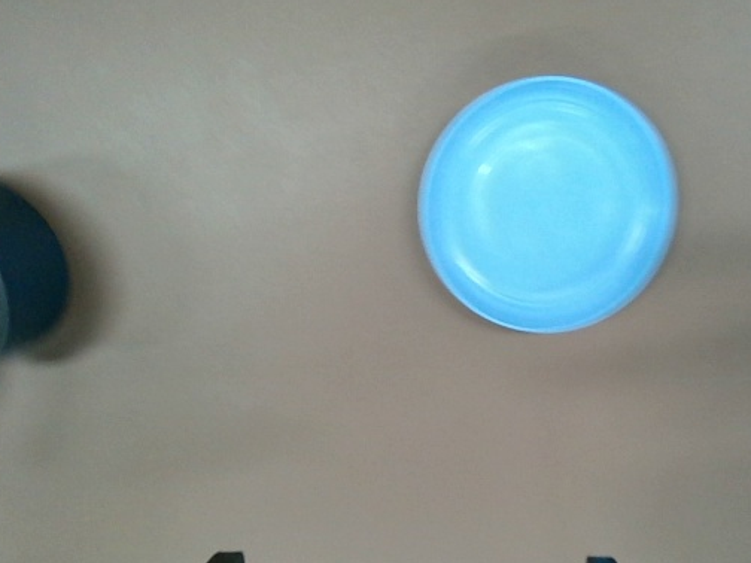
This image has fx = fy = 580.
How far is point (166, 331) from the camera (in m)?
0.54
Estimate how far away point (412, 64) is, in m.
0.46
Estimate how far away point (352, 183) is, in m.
0.49
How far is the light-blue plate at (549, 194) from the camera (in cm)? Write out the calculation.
True size ≈ 20.6 cm
Edge pixels: (419, 204), (677, 204)
Size in the image = 677 - 419 = 258 px
Distance = focal length · true size / size in the image = 580 · 20.6 / 258 = 46.3 cm
